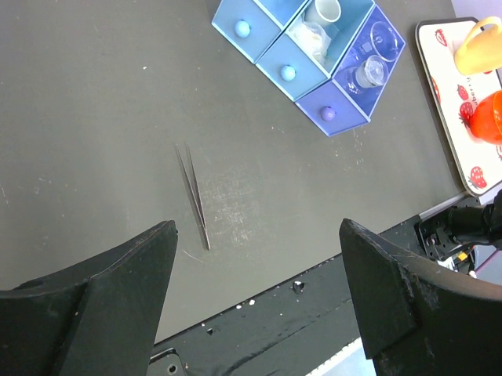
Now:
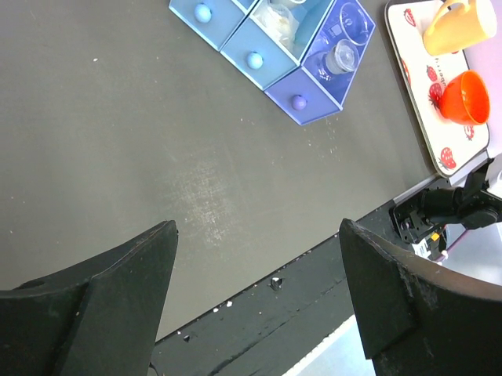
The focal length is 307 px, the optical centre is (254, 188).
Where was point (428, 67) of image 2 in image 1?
[459, 86]
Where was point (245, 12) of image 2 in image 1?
[281, 28]
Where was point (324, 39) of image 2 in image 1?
[354, 55]
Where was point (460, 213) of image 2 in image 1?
[491, 235]
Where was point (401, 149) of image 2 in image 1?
[429, 165]
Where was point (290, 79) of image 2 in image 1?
[321, 91]
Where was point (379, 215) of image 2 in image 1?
[404, 229]
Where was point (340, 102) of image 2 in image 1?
[368, 114]
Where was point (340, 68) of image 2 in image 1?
[369, 82]
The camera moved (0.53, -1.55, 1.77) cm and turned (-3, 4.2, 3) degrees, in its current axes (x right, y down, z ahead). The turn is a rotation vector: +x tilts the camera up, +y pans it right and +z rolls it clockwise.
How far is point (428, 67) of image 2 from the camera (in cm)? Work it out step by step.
In image 1: (459, 86)
Lens distortion: small
With the camera's turn undone = (459, 86) rotated by (3, -4.2, -3) degrees = (426, 63)
Parallax in y = 63 − 67 = -4 px, too small to triangulate
Depth by eye ≈ 62.9 cm
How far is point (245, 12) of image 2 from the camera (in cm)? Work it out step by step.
In image 1: (281, 28)
Lens distortion: small
With the camera's turn undone = (281, 28) rotated by (3, -4.2, -3) degrees = (250, 7)
Parallax in x = 250 − 245 = 5 px, too small to triangulate
Depth by eye ≈ 30.8 cm
